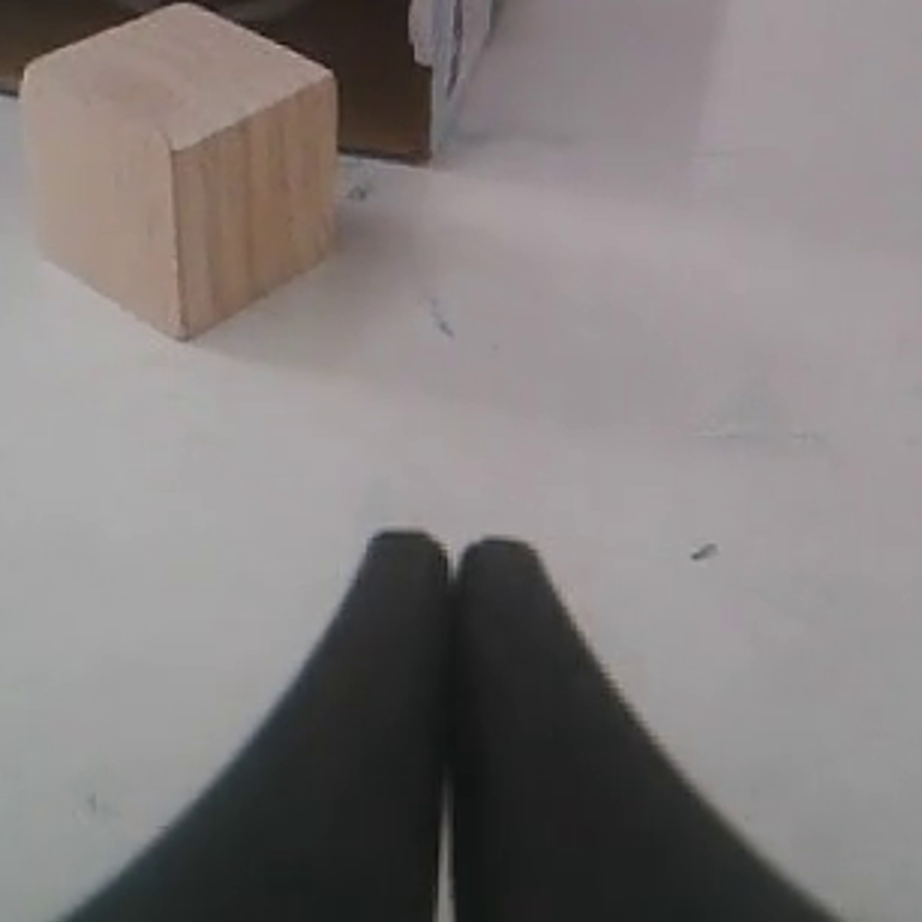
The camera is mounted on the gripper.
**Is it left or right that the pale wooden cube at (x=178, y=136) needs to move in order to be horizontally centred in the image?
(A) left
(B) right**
(B)

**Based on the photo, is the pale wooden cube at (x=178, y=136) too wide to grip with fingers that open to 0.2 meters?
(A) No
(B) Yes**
(A)

